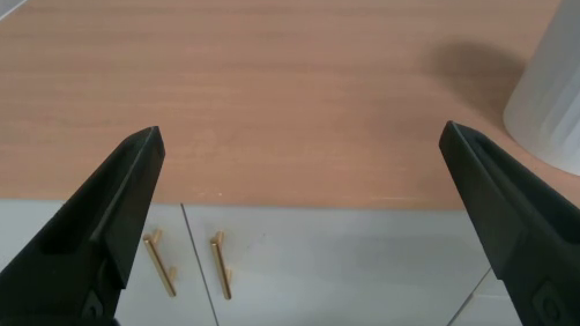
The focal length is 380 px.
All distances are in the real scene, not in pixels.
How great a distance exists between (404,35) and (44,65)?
1.973 ft

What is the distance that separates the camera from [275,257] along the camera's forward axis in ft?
1.59

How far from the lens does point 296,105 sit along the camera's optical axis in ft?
1.65

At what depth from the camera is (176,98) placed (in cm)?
50.9

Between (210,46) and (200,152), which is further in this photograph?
(210,46)

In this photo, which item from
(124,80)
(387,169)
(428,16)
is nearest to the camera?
(387,169)

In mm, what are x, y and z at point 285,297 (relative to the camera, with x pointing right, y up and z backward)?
(-7, -207, -583)

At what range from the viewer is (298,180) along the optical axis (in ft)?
1.33

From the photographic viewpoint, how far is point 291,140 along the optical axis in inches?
17.77

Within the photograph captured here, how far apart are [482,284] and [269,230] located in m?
0.35

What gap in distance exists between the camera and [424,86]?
1.773ft

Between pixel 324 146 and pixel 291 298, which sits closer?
pixel 324 146

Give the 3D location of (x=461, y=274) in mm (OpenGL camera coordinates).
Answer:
(237, -154, -530)

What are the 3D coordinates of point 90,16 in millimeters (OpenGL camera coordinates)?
(-389, 285, -707)

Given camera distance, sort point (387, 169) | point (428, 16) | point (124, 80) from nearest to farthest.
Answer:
point (387, 169)
point (124, 80)
point (428, 16)

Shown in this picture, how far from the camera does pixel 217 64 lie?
57.6 cm

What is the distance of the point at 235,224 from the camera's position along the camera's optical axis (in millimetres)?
418

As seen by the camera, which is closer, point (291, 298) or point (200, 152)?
point (200, 152)

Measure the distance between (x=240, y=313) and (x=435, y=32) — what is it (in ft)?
1.95

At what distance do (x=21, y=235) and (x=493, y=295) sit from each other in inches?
26.18

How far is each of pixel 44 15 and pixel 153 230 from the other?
0.57m

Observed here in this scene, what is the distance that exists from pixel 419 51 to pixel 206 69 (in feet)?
1.13

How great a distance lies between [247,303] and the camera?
0.60m
